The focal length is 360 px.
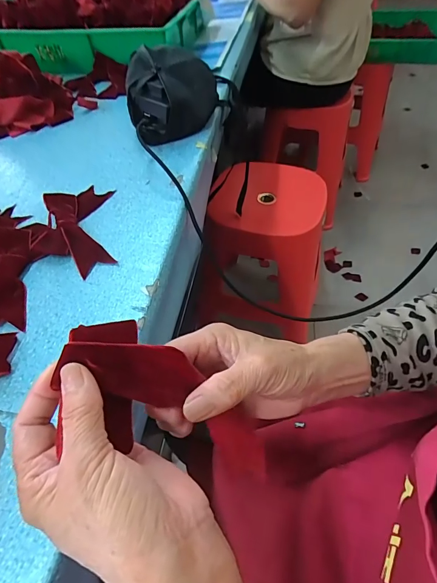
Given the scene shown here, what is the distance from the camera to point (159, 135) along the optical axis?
1.819 ft

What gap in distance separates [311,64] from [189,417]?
3.803ft

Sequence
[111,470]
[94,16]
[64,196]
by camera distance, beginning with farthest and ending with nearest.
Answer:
[94,16], [64,196], [111,470]

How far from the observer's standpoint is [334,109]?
1.21 meters

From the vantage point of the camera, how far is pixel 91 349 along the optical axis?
7.91 inches

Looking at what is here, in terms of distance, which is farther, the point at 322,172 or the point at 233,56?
the point at 322,172

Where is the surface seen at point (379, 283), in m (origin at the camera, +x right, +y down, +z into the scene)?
(0.587, -0.030, 1.304)

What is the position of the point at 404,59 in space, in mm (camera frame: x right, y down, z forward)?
(695, -868, 1333)

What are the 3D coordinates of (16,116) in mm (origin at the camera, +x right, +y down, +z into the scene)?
(-343, -296, 604)

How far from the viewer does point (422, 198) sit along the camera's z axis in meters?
1.64

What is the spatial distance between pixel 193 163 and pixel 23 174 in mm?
252

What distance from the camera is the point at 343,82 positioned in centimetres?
111.3

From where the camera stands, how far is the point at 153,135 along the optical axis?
1.807 feet

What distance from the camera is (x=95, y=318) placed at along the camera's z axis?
0.36 metres

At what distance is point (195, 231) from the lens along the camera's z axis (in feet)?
1.57

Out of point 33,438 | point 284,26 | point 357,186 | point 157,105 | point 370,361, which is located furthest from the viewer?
point 357,186

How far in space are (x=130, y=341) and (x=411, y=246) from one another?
4.814 feet

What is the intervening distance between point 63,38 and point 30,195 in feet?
1.44

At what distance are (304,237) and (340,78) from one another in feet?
2.01

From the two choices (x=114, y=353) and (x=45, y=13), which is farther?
(x=45, y=13)

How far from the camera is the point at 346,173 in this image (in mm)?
1727

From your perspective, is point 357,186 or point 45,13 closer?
point 45,13

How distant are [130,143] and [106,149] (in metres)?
0.04
